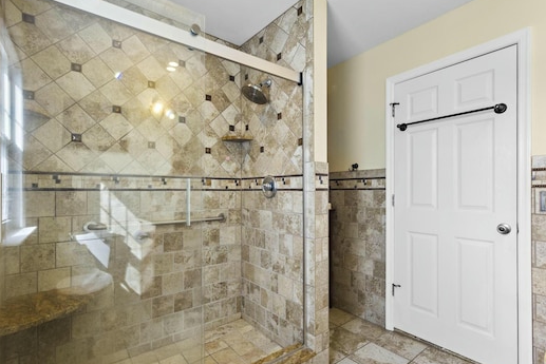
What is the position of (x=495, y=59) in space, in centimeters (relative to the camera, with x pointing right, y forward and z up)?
(138, 176, 76)

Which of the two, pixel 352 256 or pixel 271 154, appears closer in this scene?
pixel 271 154

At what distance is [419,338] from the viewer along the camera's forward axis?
2.05 m

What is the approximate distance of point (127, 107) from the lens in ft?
5.57

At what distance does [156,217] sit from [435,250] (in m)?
1.99

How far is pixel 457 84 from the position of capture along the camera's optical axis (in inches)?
75.9

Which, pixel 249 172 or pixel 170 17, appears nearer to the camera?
pixel 170 17

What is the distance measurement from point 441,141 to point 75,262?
2469mm

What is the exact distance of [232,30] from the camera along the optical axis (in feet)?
7.33

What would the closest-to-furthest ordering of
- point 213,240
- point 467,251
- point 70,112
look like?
point 70,112, point 467,251, point 213,240

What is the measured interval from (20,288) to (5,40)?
1216 mm

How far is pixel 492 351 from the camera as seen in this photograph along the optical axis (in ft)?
5.60

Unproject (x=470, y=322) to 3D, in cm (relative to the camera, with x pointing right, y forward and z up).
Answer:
(131, 181, -93)

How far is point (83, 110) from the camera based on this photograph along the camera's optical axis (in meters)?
1.56

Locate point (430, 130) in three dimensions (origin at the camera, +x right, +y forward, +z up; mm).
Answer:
(1147, 2043, 375)

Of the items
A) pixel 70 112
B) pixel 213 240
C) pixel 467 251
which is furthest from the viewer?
pixel 213 240

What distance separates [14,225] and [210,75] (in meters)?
1.65

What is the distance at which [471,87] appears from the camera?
6.11 ft

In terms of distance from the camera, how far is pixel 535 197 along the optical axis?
5.22 feet

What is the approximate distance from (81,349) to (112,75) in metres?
1.57

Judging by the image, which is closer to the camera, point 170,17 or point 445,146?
point 170,17

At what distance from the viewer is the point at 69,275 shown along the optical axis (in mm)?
1482

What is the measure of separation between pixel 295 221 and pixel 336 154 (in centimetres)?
105
